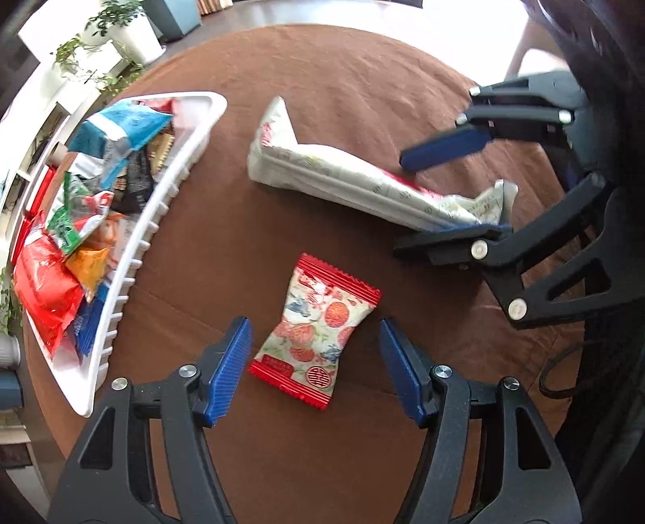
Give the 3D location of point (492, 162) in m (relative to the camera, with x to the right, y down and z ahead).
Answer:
(0.115, -0.062, 0.122)

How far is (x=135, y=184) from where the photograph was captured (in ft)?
0.401

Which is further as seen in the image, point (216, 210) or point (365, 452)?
point (216, 210)

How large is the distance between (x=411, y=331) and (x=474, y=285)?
0.041 metres

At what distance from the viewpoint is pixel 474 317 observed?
0.103 meters

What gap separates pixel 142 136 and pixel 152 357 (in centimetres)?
13.7

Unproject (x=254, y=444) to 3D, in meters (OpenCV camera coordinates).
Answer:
(-0.031, 0.096, 0.099)

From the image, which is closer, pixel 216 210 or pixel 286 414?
pixel 286 414

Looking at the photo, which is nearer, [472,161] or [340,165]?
[340,165]

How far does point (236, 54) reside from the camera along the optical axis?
184 millimetres

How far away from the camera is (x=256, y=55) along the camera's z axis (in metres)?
0.177

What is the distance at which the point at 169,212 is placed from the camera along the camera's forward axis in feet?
0.455

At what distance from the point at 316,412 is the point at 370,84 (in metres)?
0.211

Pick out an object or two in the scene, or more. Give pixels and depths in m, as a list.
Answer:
- small red-edged snack packet [316,331]: 0.105 m

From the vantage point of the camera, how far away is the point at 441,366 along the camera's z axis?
0.074m

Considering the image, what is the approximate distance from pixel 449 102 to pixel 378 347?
0.173m

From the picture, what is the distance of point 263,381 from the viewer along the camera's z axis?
0.108 m

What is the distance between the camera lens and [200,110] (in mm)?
129
